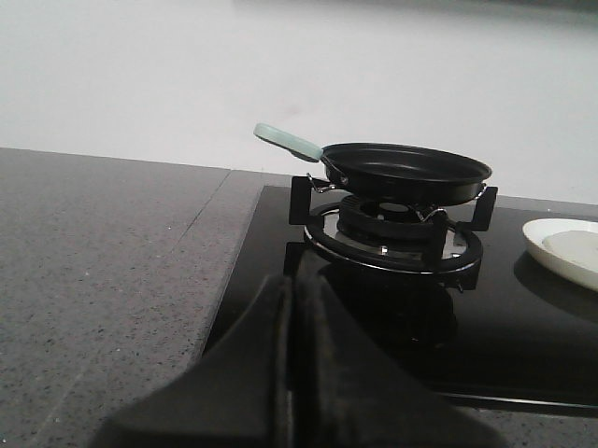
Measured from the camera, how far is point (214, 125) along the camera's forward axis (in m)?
0.717

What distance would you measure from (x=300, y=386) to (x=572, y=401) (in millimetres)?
242

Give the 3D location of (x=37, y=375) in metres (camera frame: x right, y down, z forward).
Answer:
(-0.139, 0.091, 0.247)

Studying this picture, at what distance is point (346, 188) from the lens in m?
0.412

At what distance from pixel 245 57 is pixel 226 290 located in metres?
0.439

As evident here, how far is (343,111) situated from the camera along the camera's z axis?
70.6 cm

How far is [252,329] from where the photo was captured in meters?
0.086

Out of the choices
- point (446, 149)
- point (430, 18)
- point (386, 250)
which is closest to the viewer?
point (386, 250)

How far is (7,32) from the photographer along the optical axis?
2.224ft

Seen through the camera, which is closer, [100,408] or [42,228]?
[100,408]

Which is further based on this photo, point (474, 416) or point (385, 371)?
point (474, 416)

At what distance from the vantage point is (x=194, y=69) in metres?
0.689

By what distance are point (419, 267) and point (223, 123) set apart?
42.7 centimetres

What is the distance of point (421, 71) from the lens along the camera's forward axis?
0.684 meters

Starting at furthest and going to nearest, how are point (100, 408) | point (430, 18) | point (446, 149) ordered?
point (446, 149)
point (430, 18)
point (100, 408)

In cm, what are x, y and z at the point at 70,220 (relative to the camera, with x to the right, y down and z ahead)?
(-22.9, 1.5, 46.4)

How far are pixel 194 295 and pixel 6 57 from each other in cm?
57.6

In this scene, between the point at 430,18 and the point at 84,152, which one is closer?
the point at 430,18

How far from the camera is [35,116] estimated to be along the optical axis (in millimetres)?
717

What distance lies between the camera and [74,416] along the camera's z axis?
22.2 cm

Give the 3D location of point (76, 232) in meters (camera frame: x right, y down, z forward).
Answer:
(-0.210, 0.026, 0.437)

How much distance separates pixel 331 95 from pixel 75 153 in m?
0.414

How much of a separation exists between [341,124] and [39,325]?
0.520m
